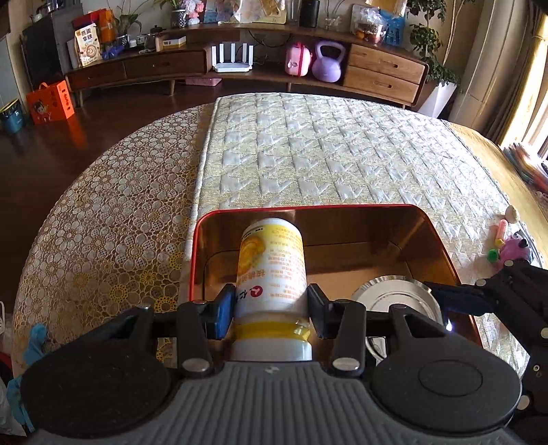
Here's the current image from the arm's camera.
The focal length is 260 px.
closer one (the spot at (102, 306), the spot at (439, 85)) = The spot at (102, 306).
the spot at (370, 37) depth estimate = 1.17 meters.
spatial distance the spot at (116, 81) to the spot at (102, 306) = 1.80 meters.
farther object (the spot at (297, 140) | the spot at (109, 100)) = The spot at (109, 100).
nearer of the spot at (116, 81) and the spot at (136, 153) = The spot at (136, 153).
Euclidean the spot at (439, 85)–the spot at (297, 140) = 1.56 meters.
